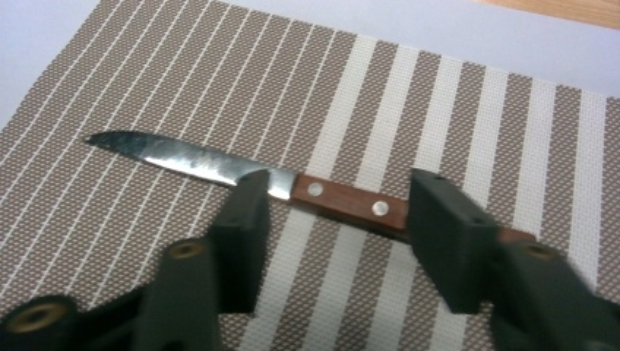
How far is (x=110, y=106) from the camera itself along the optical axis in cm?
16.1

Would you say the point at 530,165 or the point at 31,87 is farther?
the point at 31,87

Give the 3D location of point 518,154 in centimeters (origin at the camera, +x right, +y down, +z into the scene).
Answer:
(9.5, -0.9, 14.4)

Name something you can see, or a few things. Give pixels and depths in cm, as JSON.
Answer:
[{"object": "knife", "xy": [221, 164], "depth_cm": 14.6}, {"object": "striped brown placemat", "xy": [440, 95], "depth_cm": 15.6}]

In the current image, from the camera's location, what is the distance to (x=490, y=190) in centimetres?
13.9

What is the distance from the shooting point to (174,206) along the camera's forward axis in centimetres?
14.1

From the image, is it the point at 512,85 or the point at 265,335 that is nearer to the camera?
the point at 265,335

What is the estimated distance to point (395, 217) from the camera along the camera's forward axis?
0.414 feet

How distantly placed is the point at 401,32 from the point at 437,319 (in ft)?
0.464

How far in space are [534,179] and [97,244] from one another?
0.635 feet

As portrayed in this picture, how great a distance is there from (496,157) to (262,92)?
0.115 metres

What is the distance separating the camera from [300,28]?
0.174 metres

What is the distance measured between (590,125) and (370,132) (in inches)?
4.04

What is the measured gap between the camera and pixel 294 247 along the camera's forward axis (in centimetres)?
13.3

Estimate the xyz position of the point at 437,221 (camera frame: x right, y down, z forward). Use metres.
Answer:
(0.033, 0.012, 0.081)

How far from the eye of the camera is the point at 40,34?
17.9cm

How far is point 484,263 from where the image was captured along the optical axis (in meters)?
0.071

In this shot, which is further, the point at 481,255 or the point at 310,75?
the point at 310,75
